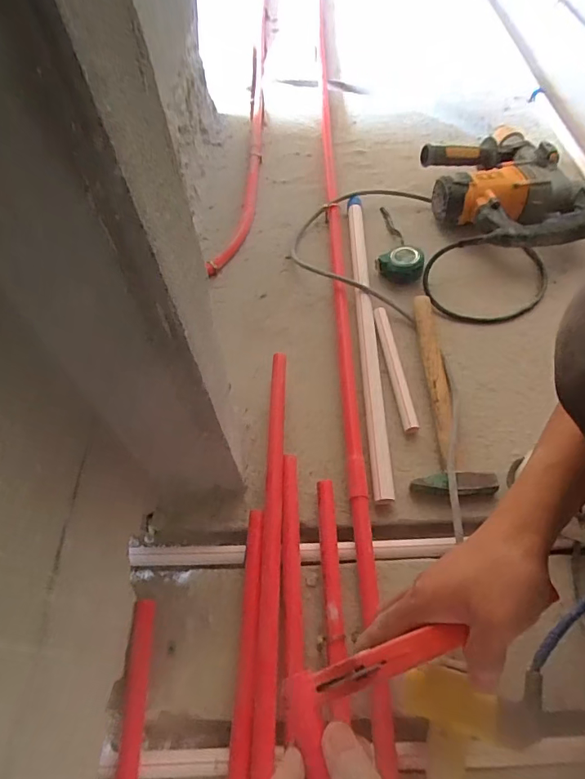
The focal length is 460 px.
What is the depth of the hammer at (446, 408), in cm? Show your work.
Opposite edges: (424, 295), (420, 495)
Real span parallel to the image plane ≈ 27.4 cm
Apparent span = √((424 - 420)² + (495 - 295)²) = 200 px
Depth = focal length × real span / apparent span = 460 × 27.4 / 200 = 63.0 cm
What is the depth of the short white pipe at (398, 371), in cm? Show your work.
Opposite edges: (376, 307), (413, 433)
Real span parallel to the image plane ≈ 18.9 cm
Apparent span = √((413 - 376)² + (433 - 307)²) = 131 px
Depth = focal length × real span / apparent span = 460 × 18.9 / 131 = 66.4 cm
